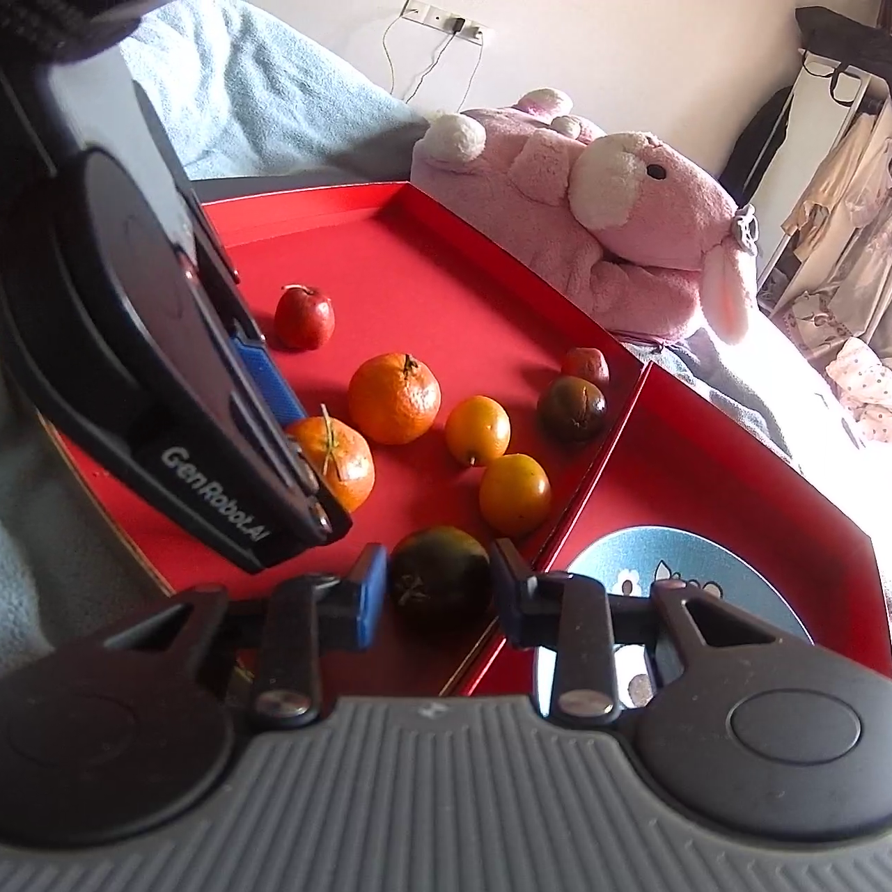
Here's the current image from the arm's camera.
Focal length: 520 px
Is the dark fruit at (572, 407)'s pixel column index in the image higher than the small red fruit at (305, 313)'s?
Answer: yes
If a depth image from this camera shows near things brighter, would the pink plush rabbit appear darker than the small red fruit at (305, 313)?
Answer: yes
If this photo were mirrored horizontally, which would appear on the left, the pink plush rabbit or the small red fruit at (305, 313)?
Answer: the pink plush rabbit
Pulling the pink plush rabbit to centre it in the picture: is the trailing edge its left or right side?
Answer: right
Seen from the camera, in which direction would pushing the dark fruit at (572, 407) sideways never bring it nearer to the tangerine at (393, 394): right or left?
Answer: right
